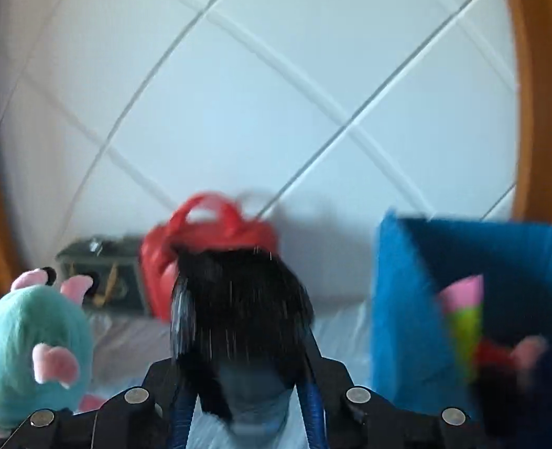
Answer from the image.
Q1. Is the distance from the camera to point [261, 184] smaller than the distance from the camera to the spot at [240, 306]?
A1. No.

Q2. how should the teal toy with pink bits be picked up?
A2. grip it gently around its round body so you don't squash it or tug on the small pink parts.

Q3. distance camera point [203, 356]
Report lengths in meters.
A3. 0.089

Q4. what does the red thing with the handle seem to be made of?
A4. it looks like shiny molded plastic.

Q5. So how far away from us is point [415, 82] in this picture in meters?
A5. 0.499

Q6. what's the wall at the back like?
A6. it's a pale, whitish wall with diagonal lines crossing it, like tiles or panels.

